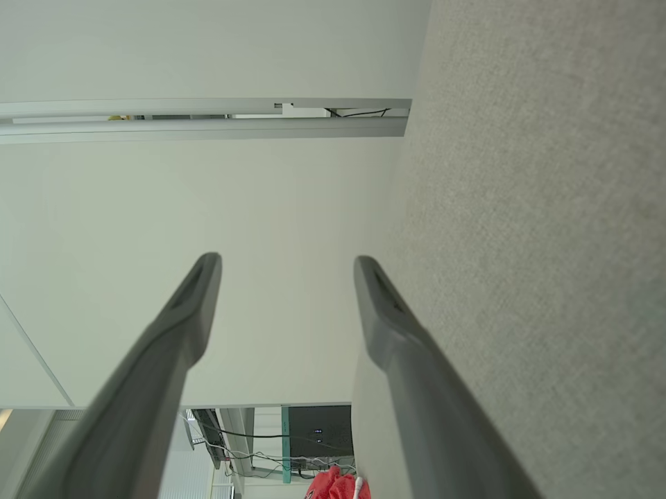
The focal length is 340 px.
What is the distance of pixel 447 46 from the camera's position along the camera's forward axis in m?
0.261

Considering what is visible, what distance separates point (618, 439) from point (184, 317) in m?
0.161

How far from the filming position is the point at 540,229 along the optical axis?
0.168 meters

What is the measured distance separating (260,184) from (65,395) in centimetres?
98.3

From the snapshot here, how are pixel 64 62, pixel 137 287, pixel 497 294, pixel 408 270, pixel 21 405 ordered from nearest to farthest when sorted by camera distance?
1. pixel 497 294
2. pixel 408 270
3. pixel 64 62
4. pixel 137 287
5. pixel 21 405

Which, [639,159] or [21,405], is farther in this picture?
[21,405]

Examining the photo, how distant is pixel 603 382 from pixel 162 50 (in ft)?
2.231

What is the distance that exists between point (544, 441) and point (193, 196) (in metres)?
0.689

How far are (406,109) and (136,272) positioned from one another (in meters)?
0.705

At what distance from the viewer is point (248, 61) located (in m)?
0.569

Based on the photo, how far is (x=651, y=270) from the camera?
121mm

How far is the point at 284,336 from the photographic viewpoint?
99.3 cm

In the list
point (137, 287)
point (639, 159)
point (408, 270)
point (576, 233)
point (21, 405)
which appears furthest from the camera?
point (21, 405)

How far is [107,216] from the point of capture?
26.96 inches

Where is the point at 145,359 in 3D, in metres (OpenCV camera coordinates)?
(-0.039, 0.023, 0.067)

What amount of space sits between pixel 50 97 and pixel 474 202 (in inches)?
28.40

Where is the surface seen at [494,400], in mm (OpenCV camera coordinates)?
(91, 86, 204)

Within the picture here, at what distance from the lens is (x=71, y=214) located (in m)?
0.667

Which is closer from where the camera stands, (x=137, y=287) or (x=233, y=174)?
(x=233, y=174)

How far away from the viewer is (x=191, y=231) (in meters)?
0.742

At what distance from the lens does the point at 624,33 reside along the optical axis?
0.125 meters

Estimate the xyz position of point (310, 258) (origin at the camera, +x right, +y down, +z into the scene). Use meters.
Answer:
(-0.056, 0.020, 0.829)

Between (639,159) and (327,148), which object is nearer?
(639,159)
